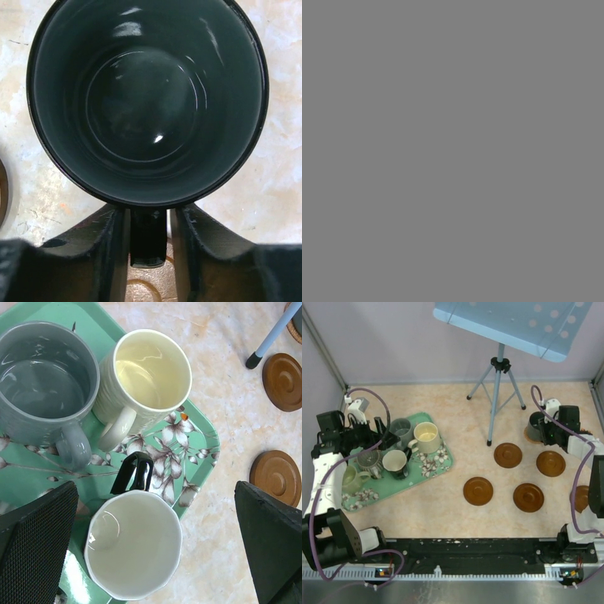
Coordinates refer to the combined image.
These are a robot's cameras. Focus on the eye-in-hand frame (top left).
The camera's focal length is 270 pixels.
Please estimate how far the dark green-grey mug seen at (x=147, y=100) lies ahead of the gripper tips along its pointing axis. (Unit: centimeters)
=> 2.3 centimeters.
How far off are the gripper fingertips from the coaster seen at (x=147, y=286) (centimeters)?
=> 8.9 centimeters.
